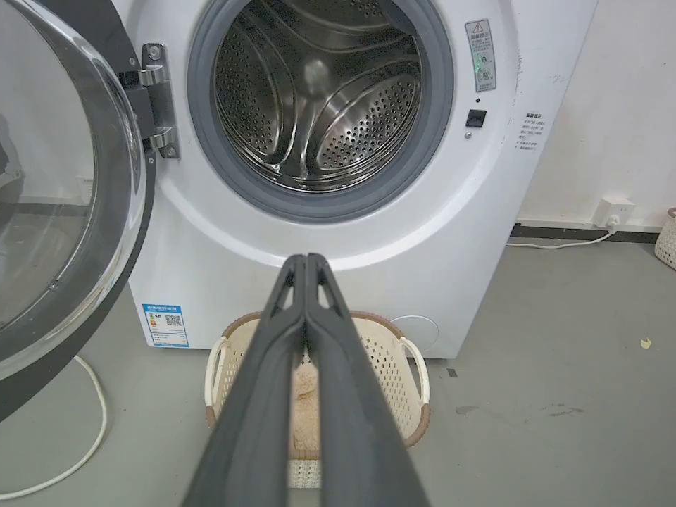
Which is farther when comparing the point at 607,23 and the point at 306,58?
the point at 607,23

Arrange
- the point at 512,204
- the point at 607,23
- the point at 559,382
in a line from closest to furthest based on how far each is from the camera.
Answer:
the point at 512,204 → the point at 559,382 → the point at 607,23

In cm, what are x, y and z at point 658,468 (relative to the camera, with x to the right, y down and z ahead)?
(53.5, 35.9, 58.1)

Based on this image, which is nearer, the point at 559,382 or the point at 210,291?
the point at 210,291

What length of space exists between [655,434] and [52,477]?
1010 mm

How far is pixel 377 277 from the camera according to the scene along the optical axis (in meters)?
0.572

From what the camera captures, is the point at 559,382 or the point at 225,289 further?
the point at 559,382

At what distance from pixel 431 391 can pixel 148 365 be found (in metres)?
0.546

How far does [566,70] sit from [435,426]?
56.6cm

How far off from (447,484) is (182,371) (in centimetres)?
49.5

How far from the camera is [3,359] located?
23.1 cm

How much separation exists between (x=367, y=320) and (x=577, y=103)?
0.883 metres

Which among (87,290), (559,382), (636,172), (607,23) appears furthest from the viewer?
(636,172)

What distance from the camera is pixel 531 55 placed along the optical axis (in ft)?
1.314

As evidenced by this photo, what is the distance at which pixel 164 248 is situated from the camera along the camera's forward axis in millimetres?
521

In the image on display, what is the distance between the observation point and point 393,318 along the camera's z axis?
62.7 centimetres

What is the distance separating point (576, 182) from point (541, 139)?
31.74 inches

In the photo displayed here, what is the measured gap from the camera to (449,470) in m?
0.554

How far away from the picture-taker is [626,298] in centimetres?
96.7

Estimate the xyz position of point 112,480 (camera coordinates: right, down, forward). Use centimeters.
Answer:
(-33.2, 33.6, 47.9)

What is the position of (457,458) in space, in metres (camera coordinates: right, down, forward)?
(0.192, 0.332, 0.572)

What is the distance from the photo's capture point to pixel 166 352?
0.677m

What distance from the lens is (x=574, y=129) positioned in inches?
39.51
